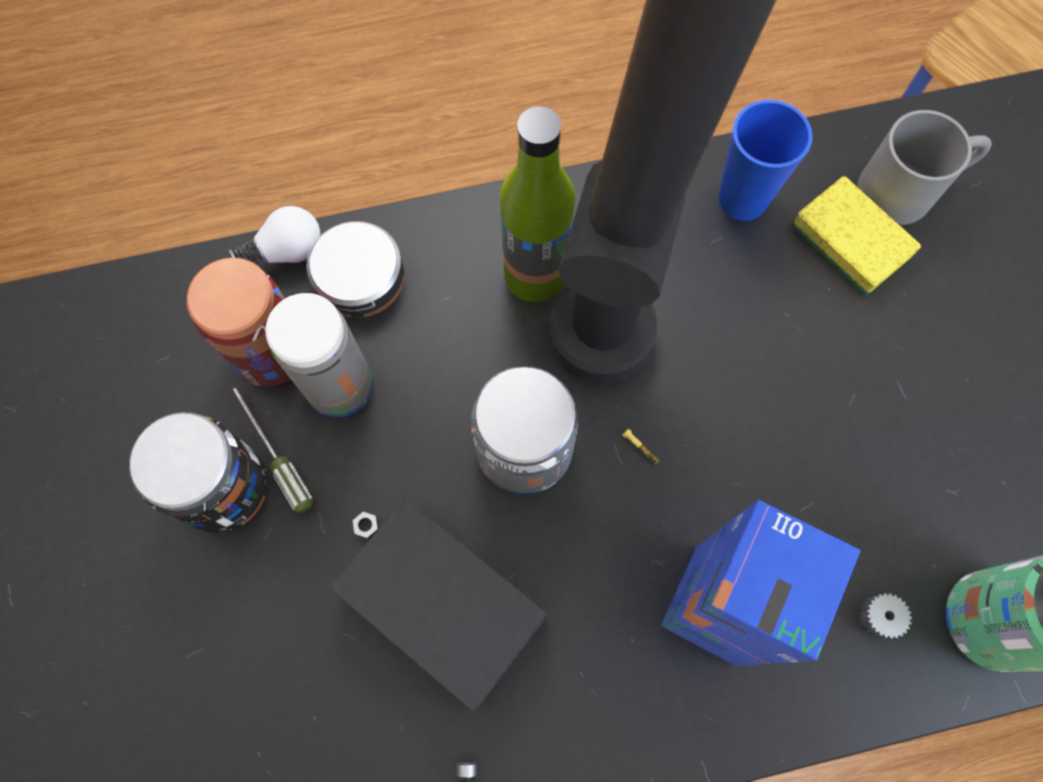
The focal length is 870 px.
| estimated depth of the jar at <197, 473> | 65.5 centimetres |
| the surface at <886, 423> distance to camera | 77.3 centimetres |
| depth of the bolt at <640, 446> | 76.1 centimetres |
| distance from camera to the bottle at <536, 209> | 66.5 centimetres |
| the surface at <317, 346> observed depth | 64.7 centimetres |
| the bottle at <536, 209> → the bulb at <282, 238> length | 25.5 centimetres |
